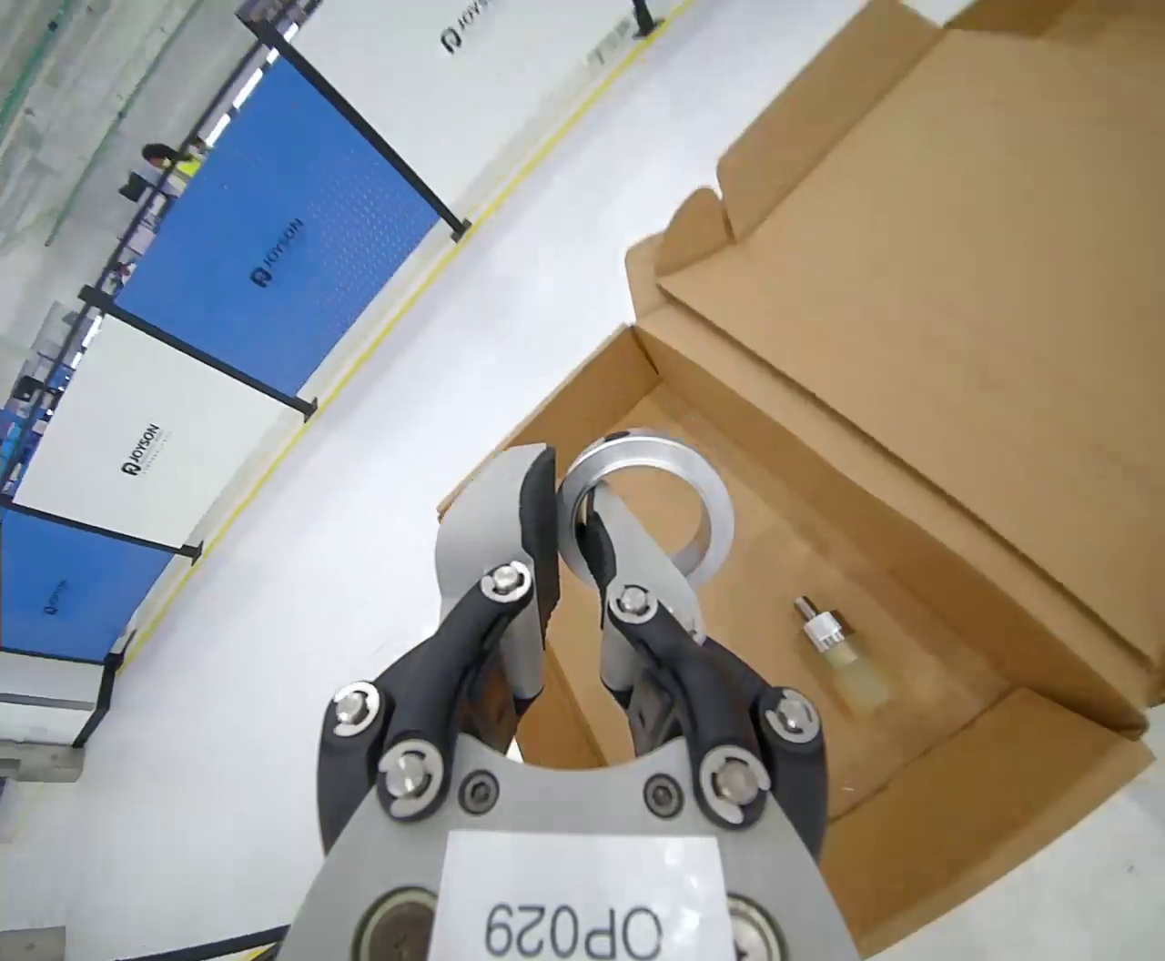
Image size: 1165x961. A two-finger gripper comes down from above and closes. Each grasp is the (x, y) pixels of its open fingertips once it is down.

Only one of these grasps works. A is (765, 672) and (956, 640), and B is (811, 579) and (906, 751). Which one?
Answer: B

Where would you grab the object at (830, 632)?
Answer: [[806, 677], [890, 646]]

